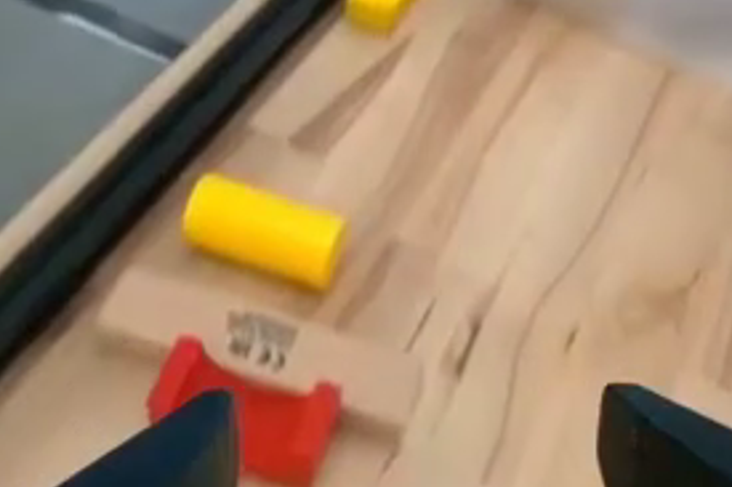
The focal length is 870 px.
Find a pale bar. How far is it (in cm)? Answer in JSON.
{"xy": [254, 344], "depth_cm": 32.0}
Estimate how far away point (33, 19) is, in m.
1.723
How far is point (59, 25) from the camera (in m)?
1.718
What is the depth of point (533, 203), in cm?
39.5
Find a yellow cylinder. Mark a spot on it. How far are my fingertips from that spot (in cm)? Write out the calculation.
Where the fingertips would meet: pixel (418, 428), depth ~ 11.0 cm
Yellow cylinder: pixel (262, 232), depth ~ 34.1 cm
Ahead = object depth - fingertip depth = 34.1 - 11.0 = 23.1 cm
Right of the fingertips ~ -4.0 cm
Down from the fingertips ~ -3.7 cm
Total distance = sqrt(ahead**2 + right**2 + down**2) = sqrt(23.1**2 + (-4.0)**2 + (-3.7)**2) = 23.7 cm
